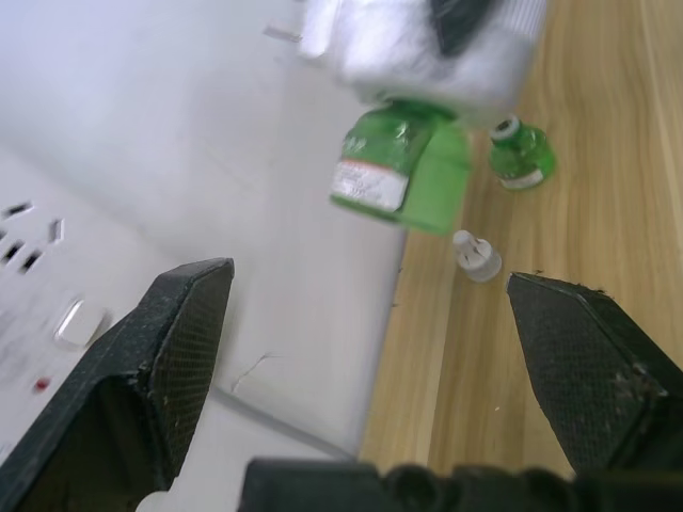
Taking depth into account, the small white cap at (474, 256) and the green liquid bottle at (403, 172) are one hundred ninety-eight millimetres apart.
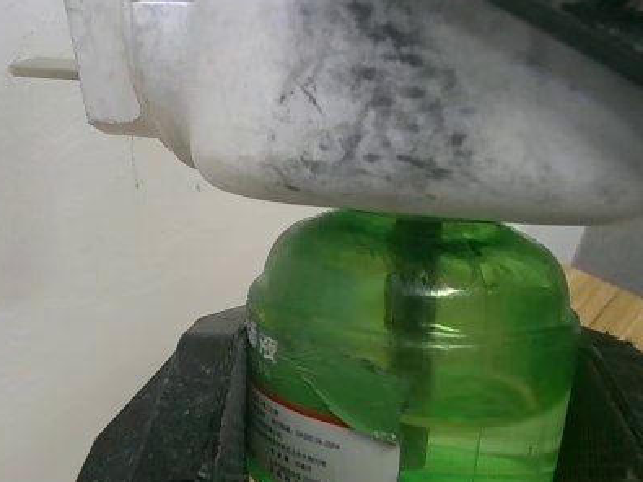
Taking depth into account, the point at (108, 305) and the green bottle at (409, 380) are one hundred eighty-six millimetres apart.
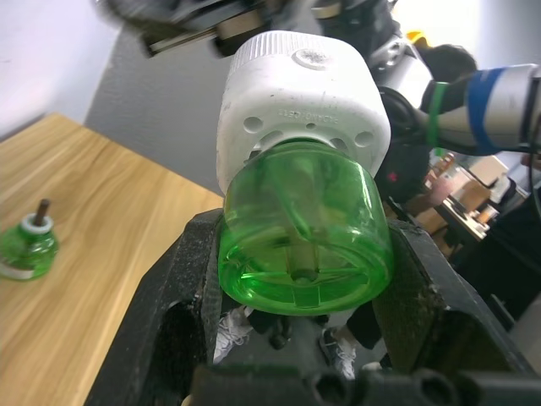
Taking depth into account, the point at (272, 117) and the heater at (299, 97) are nine millimetres apart.
